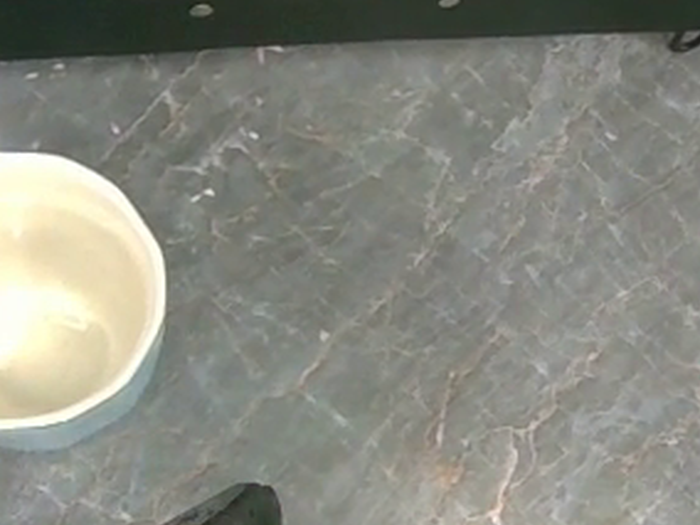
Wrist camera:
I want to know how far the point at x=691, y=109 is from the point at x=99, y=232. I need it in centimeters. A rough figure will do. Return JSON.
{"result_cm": 29}
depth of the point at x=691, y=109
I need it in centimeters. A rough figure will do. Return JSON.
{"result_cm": 52}
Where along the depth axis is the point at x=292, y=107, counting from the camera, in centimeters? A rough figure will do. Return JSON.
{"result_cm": 48}
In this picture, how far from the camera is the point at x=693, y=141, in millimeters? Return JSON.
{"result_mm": 512}
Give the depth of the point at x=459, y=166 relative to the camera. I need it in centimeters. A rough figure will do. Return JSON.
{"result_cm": 49}
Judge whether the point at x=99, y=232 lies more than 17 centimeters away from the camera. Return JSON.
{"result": true}
